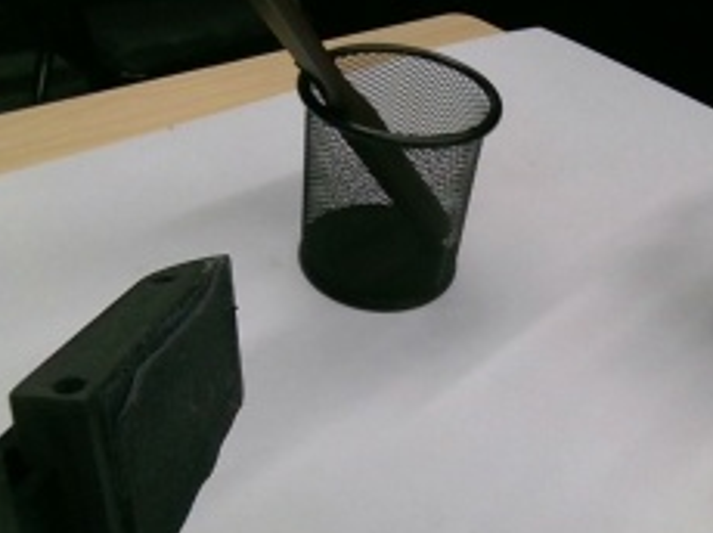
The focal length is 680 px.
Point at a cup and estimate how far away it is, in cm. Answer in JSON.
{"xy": [392, 165], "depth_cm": 27.6}
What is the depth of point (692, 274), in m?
0.400
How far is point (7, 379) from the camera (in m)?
0.268
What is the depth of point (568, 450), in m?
0.289
